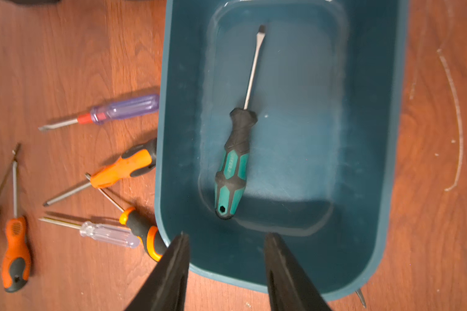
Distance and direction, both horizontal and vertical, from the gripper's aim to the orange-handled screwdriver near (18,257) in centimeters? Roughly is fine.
Left 27 cm, down 17 cm
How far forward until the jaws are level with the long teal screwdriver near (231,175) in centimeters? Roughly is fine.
9 cm
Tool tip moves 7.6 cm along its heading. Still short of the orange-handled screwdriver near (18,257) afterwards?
Yes
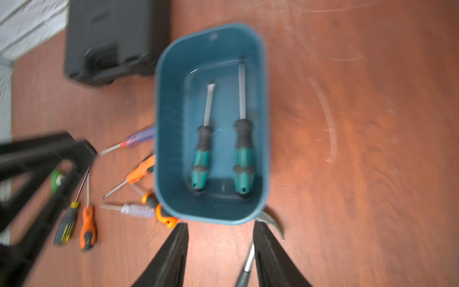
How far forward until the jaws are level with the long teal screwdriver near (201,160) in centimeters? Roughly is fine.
15 cm
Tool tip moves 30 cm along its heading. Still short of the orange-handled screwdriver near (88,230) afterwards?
No
